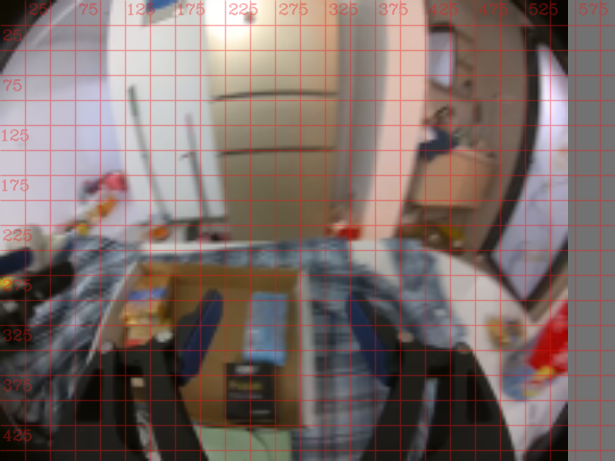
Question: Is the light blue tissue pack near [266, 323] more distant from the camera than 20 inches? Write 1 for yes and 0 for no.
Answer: 0

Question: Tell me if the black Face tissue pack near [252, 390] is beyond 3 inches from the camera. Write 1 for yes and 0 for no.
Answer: 1

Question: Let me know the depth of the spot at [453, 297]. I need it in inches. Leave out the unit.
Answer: 10.3

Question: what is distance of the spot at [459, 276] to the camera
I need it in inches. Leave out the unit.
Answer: 11.6

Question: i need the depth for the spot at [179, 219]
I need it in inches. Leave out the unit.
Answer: 65.8

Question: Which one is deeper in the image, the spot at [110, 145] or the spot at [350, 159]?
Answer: spot at [110, 145]

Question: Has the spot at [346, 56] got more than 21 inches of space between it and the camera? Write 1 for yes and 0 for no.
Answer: 1

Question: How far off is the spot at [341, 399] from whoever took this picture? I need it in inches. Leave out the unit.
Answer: 6.8

